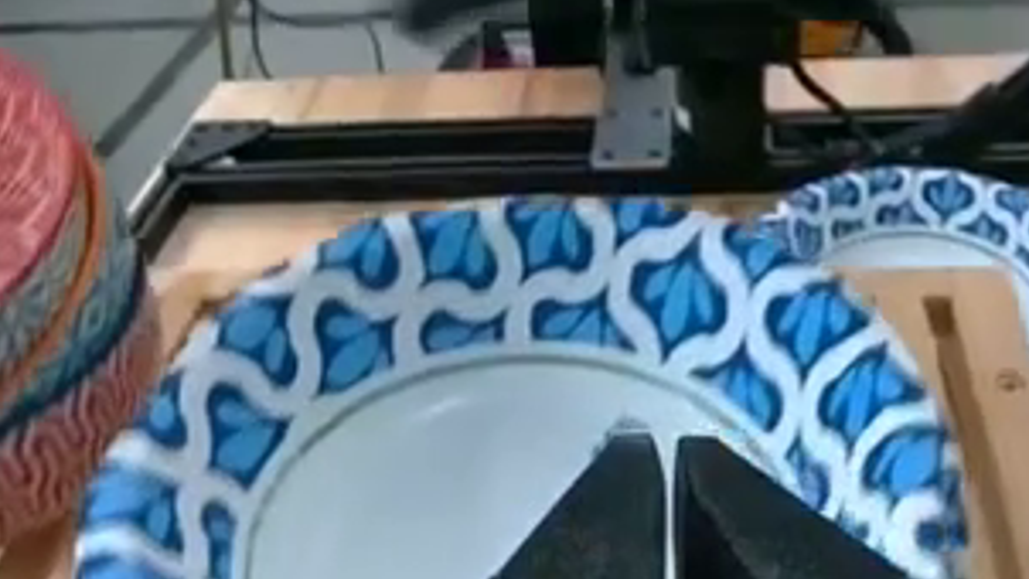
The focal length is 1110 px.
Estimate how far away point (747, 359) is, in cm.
28.1
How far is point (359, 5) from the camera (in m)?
3.01
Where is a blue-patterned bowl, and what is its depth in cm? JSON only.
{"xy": [386, 410], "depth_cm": 29.6}
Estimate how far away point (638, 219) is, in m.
0.30
